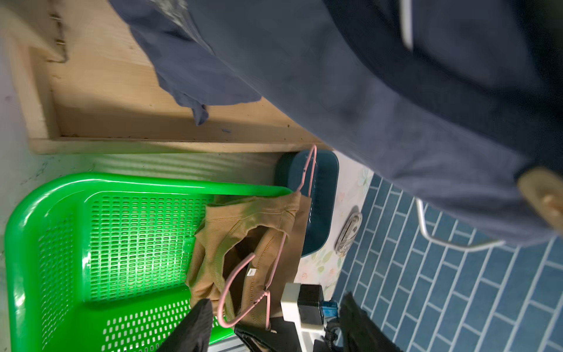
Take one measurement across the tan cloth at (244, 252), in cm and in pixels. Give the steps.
Real size ≈ 19.2 cm
Edge pixels: (195, 242), (298, 264)
Size in pixels = √((298 - 195)² + (264 - 242)²) = 105 px
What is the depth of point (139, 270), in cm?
33.4
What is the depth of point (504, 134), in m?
0.08
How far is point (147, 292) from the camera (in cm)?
34.9
